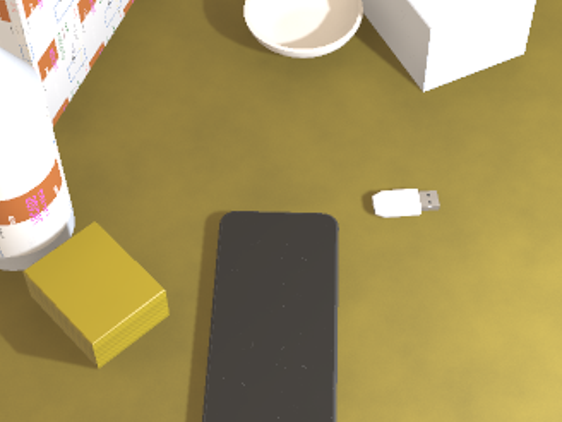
Query: How far back from the lens is the block @ column 96, row 294 in centimetres?
Result: 66.3
Query: Estimate the distance that separates the spot at pixel column 48, row 206 and the block @ column 96, row 294. (Unit: centimetres)
Result: 6.0
Query: camera to the spot at pixel column 334, row 343 distance pls
(Unit: centimetres)
Result: 66.6
